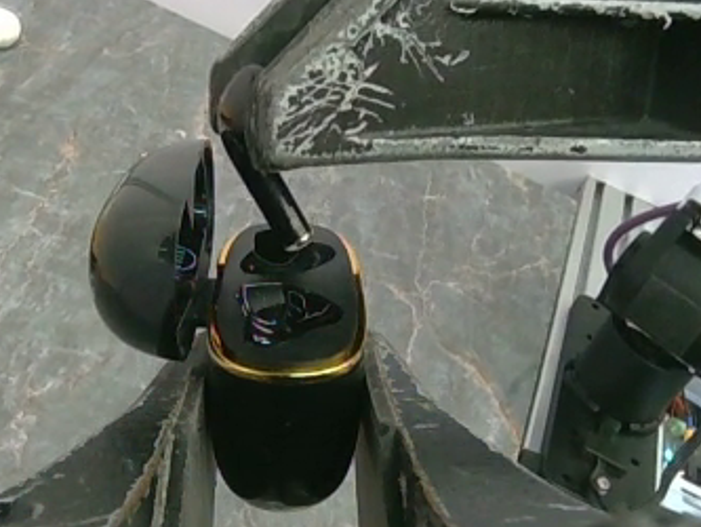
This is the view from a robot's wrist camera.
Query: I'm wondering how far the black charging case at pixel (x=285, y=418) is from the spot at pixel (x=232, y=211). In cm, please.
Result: 48.4
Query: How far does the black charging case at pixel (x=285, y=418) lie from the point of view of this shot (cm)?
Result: 11.8
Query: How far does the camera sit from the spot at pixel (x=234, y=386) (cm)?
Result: 11.6
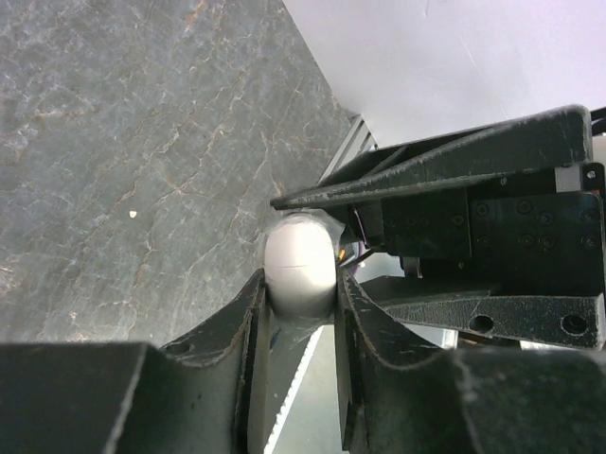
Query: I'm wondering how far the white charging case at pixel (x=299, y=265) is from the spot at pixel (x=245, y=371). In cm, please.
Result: 4.6
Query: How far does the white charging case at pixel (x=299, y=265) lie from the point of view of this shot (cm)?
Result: 11.8
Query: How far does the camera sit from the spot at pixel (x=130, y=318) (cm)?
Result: 31.4
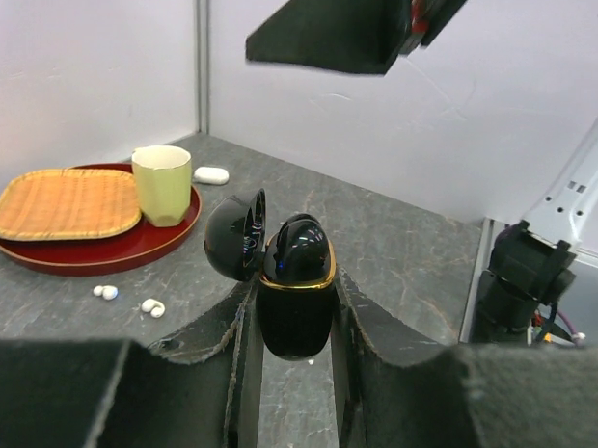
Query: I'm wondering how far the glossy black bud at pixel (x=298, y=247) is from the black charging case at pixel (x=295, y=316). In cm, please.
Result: 2.2
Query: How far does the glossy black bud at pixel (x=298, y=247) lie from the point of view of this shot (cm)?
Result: 12.0
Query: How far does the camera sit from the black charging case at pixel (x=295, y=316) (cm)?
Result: 12.1
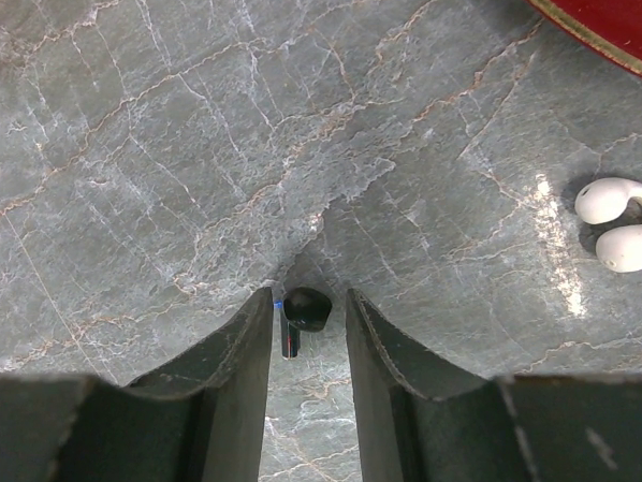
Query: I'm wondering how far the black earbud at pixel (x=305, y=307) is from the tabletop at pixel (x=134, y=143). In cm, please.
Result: 8.9
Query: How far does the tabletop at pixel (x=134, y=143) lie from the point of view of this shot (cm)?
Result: 15.6
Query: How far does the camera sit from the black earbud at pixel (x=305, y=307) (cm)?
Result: 14.9
